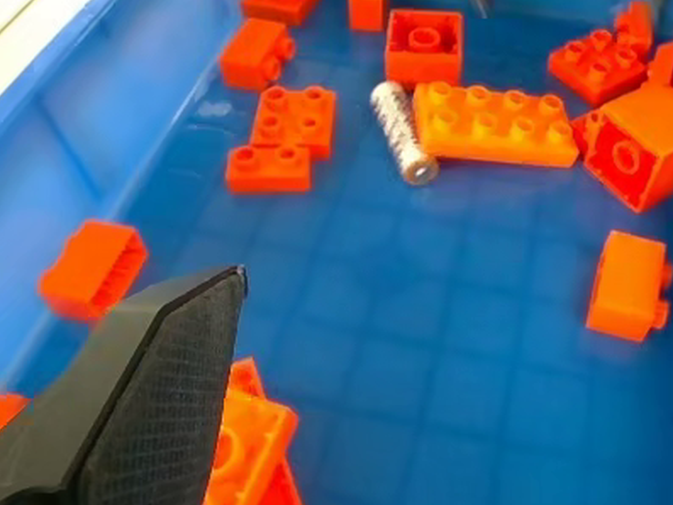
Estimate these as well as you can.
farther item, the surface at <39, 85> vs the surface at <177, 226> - the surface at <177, 226>
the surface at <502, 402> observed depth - 20 centimetres
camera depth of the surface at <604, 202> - 24 centimetres
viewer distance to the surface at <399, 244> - 24 centimetres
